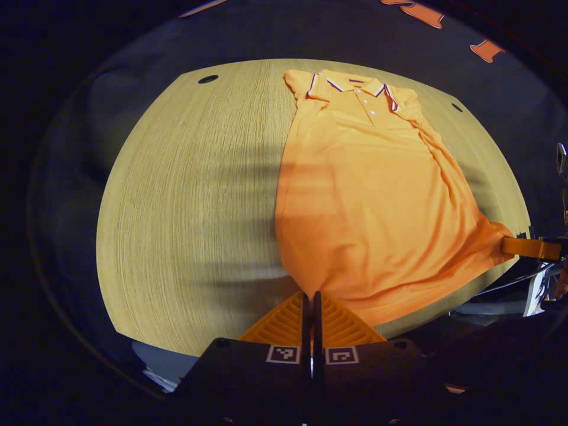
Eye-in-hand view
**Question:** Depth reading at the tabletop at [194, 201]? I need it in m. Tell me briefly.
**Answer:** 0.232 m, roughly.

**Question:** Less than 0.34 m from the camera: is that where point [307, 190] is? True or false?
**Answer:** true

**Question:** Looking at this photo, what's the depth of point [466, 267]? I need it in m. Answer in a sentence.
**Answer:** The depth is 0.164 m.

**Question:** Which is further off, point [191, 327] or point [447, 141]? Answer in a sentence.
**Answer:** Point [447, 141] is further away.

